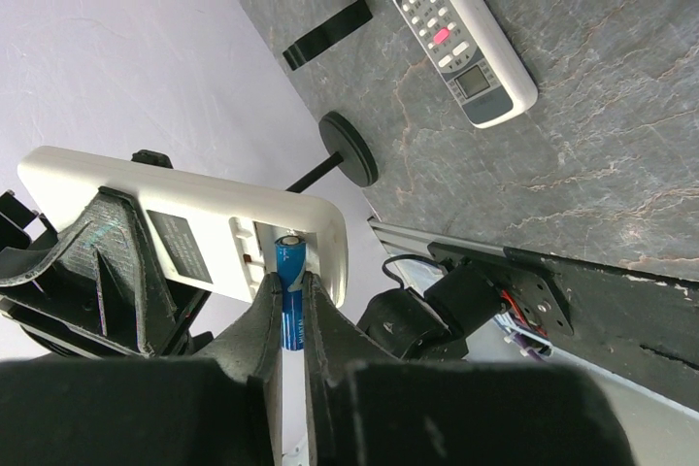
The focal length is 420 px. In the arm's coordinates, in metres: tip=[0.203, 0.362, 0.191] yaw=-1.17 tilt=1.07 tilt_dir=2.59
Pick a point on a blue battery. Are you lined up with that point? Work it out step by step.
Blue battery: at (290, 245)
Spot straight below the gripper: (672, 22)
Gap right in the image ≈ -0.009 m
Gap up in the image ≈ 0.022 m, ignoring height (the point only appears below the landing spot because of the viewpoint)
Image right, in the arm's axes = (cos(yaw), sin(yaw)) = (cos(-1.17), sin(-1.17)) = (0.390, -0.921)
Image up, in the arm's axes = (-sin(yaw), cos(yaw)) = (0.921, 0.390)
Move = gap right × image right + gap up × image up = -0.009 × (0.390, -0.921) + 0.022 × (0.921, 0.390) = (0.017, 0.017) m
New position = tip + move = (0.203, 0.362) + (0.017, 0.017) = (0.220, 0.379) m
Distance to move = √(0.017² + 0.017²) = 0.024 m
Lined up (within 0.02 m)? 0.024 ≥ 0.02, so no
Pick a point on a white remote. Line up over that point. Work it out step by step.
White remote: at (459, 34)
Spot straight below the gripper: (672, 22)
Gap right in the image ≈ -0.067 m
Gap up in the image ≈ -0.073 m
Image right, in the arm's axes = (cos(yaw), sin(yaw)) = (cos(-1.17), sin(-1.17)) = (0.390, -0.921)
Image up, in the arm's axes = (-sin(yaw), cos(yaw)) = (0.921, 0.390)
Move = gap right × image right + gap up × image up = -0.067 × (0.390, -0.921) + (-0.073) × (0.921, 0.390) = (-0.093, 0.033) m
New position = tip + move = (0.203, 0.362) + (-0.093, 0.033) = (0.110, 0.395) m
Distance to move = √((-0.093)² + 0.033²) = 0.099 m
Lined up before the move (within 0.02 m)? 0.099 ≥ 0.02, so no
